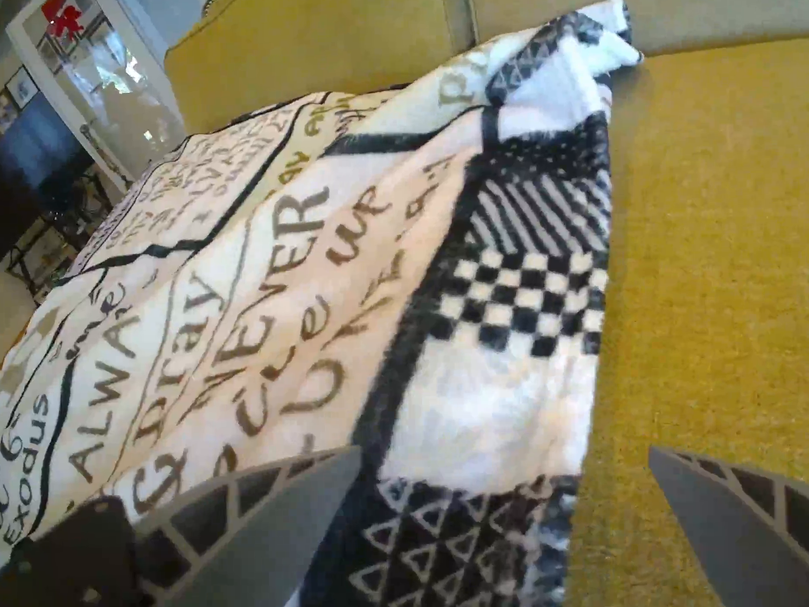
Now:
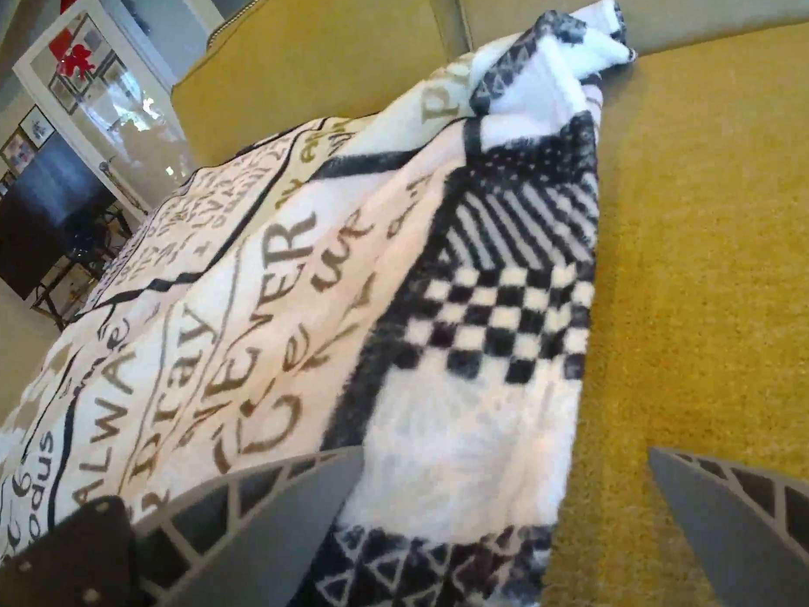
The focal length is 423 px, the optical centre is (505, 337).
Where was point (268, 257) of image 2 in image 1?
[278, 228]
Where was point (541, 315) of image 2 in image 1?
[561, 297]
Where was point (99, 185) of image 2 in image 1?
[78, 148]
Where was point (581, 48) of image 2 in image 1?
[596, 48]
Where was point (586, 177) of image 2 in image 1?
[601, 174]
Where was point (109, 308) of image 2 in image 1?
[101, 272]
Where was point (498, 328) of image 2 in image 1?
[523, 307]
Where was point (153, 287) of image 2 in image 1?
[150, 252]
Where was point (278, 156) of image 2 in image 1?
[280, 128]
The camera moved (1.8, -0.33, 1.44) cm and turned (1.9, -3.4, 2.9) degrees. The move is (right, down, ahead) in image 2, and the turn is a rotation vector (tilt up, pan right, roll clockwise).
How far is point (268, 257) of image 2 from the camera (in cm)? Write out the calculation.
Match in image 1: (278, 228)
Lens distortion: too large to triangulate
Depth by eye ≈ 26.8 cm
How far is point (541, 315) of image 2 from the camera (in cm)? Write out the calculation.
Match in image 1: (561, 297)
Lens distortion: small
Corrected for the turn = (561, 297) rotated by (-1.9, 3.4, -2.9) degrees = (585, 307)
Shift in x = 585 - 541 = 44 px
Pixels from centre = 585 - 505 = 80 px
Depth = (focal length × move right - pixels from centre × move ahead) / shift = (423 × 1.8 - 80 × 1.44) / 44 = (761.4 - 115.2) / 44 = 646.2 / 44 = 14.7 cm
